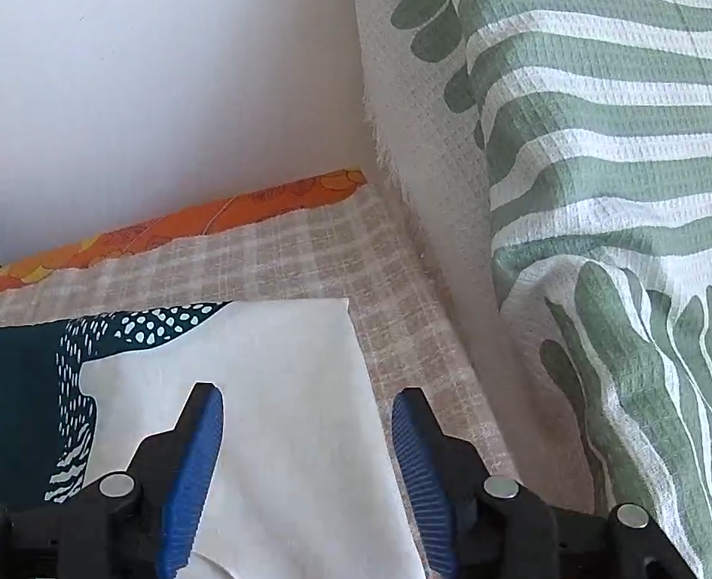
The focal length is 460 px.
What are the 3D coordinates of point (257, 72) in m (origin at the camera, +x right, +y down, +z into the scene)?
(-0.105, -0.243, 0.473)

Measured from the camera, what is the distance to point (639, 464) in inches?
7.48

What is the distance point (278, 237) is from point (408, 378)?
0.609 feet

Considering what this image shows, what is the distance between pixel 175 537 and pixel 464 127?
349mm

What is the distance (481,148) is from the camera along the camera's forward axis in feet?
1.117

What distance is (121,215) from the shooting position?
0.536 meters

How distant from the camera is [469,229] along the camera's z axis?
36.9 cm

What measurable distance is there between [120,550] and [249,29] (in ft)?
1.665

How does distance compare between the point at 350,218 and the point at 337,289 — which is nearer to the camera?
the point at 337,289

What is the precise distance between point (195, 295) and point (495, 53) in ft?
0.944

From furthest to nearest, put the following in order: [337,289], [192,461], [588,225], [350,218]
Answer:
[350,218]
[337,289]
[588,225]
[192,461]

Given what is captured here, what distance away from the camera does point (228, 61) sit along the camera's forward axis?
458 mm

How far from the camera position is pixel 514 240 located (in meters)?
0.270

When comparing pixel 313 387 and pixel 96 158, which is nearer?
pixel 313 387

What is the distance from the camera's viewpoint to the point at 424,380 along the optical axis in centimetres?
27.3

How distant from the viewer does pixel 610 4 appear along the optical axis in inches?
10.82

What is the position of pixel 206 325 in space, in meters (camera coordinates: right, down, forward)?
(-0.083, 0.020, 0.250)

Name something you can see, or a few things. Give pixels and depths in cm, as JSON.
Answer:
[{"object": "garment", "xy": [254, 407], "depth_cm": 21.7}, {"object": "green-striped cushion", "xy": [637, 180], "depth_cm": 27.8}]
